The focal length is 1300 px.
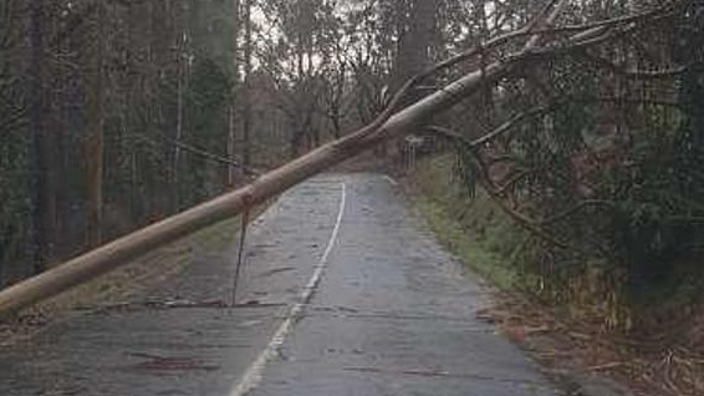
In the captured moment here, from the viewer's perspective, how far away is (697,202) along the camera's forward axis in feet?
48.1

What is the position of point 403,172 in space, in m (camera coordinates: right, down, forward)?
(2.56, -1.26, 64.50)

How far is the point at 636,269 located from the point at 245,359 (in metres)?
5.18

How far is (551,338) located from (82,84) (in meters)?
16.3

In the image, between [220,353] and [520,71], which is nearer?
[220,353]

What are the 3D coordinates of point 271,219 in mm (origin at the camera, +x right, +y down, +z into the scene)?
(-2456, 665, 39883)

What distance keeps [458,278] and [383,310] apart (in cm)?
548

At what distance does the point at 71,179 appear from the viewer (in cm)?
3712

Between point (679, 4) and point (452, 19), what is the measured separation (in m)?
17.4

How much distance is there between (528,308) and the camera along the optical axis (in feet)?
63.3

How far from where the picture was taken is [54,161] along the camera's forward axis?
97.3 feet

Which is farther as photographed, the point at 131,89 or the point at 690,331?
the point at 131,89

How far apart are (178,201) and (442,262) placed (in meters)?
15.7

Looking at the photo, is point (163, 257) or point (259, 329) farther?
point (163, 257)

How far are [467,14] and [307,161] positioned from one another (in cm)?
1154

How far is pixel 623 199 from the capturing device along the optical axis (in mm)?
15222

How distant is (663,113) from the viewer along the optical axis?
53.7ft

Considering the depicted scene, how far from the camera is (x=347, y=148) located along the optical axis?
17.1 m

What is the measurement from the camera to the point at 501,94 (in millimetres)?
17456

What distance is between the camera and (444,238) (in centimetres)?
3291

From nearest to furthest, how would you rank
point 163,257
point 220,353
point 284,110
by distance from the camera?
point 220,353
point 163,257
point 284,110

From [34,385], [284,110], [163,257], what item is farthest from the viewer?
[284,110]

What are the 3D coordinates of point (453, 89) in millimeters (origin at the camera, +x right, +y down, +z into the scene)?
(1328, -1426, 17045)
